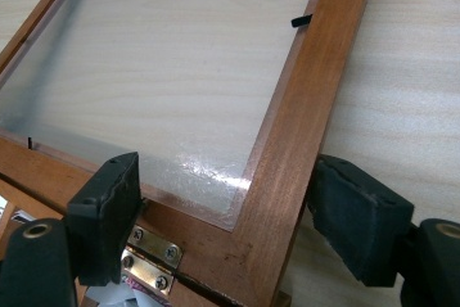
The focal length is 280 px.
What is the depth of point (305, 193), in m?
0.081
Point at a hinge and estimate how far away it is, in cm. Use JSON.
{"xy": [150, 254], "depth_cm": 9.8}
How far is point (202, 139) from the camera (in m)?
0.159
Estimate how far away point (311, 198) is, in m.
0.088
